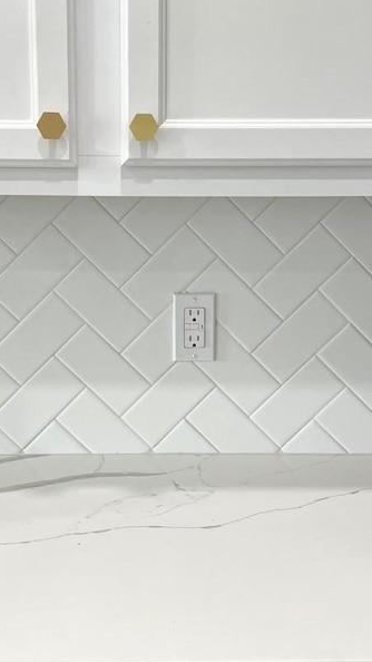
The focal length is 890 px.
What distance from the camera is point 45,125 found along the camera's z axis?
108cm

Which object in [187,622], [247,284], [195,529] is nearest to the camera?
[187,622]

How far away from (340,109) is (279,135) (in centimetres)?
9

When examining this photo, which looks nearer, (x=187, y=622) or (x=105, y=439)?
(x=187, y=622)

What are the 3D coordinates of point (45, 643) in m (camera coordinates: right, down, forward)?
(-0.15, 0.33, 0.95)

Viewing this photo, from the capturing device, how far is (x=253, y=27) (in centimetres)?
109

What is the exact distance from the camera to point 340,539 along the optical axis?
1.21 metres

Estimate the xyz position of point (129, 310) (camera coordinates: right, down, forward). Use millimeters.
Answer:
(-94, -34, 1466)

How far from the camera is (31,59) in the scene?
1085 millimetres

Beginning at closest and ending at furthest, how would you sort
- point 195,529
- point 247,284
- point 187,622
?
point 187,622
point 195,529
point 247,284

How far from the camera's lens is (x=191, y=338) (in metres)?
1.47

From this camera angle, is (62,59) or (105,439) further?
(105,439)

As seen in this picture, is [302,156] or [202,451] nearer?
[302,156]

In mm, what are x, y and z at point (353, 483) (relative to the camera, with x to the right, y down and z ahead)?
(263, 238, 1405)

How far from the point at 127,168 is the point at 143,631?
559 mm

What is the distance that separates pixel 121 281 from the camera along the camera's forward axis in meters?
1.46

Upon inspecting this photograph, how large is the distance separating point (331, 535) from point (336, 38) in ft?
2.15

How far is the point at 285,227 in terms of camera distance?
57.4 inches

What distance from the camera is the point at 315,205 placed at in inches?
57.2

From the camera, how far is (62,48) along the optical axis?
1.08 meters

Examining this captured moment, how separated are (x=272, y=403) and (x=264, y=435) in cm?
6

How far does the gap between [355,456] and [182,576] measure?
0.52 meters

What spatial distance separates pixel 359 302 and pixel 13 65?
70 cm
